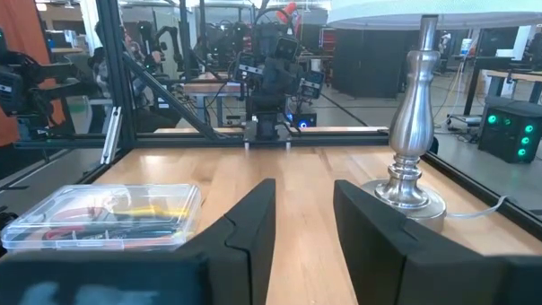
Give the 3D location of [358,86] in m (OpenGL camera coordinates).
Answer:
(1.333, 1.005, -4.368)

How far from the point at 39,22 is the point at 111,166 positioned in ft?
7.176

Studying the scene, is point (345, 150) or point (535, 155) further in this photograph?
point (535, 155)

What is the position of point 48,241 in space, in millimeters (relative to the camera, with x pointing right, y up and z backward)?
(-253, -101, -329)

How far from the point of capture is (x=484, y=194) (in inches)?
19.59

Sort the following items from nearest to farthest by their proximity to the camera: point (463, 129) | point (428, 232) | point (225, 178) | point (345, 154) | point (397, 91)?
1. point (428, 232)
2. point (225, 178)
3. point (345, 154)
4. point (463, 129)
5. point (397, 91)

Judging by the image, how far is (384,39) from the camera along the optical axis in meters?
4.067

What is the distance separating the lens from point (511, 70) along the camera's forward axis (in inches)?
102.64

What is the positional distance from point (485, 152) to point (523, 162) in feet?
1.083

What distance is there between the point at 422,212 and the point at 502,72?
317.1cm

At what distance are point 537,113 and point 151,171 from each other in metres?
3.330

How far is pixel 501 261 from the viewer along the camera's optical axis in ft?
0.121

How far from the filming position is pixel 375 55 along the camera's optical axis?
4162 millimetres

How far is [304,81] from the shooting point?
2.010ft

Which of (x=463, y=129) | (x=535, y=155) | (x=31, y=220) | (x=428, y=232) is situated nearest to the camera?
(x=428, y=232)

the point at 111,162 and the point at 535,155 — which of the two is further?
the point at 535,155

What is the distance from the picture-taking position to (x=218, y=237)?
64 millimetres

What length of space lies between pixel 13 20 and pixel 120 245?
2.370m

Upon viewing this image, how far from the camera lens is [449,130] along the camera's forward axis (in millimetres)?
3599

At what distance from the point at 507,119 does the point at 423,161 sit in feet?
9.097

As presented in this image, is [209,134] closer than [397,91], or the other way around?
[209,134]

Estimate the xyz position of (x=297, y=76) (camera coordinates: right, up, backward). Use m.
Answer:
(0.054, 0.154, -0.586)

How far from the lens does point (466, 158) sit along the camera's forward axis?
9.226 ft
